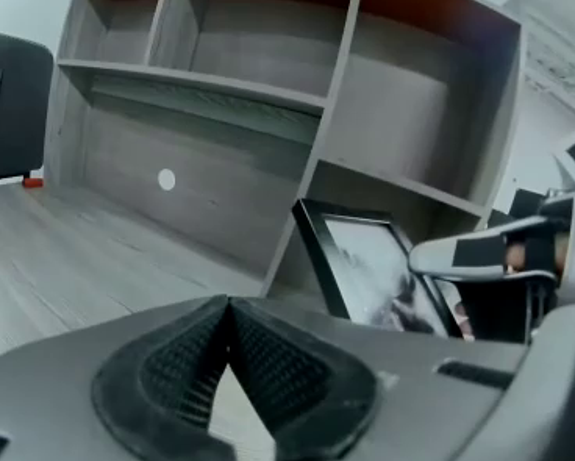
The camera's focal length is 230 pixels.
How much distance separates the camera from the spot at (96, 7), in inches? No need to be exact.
11 inches

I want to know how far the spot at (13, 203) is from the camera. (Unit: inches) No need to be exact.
12 inches

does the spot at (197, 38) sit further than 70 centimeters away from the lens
nope

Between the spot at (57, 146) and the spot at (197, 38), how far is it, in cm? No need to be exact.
46 centimeters

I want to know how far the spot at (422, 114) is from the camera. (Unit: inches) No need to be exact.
15 inches

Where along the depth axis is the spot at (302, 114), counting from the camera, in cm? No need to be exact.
39 centimeters

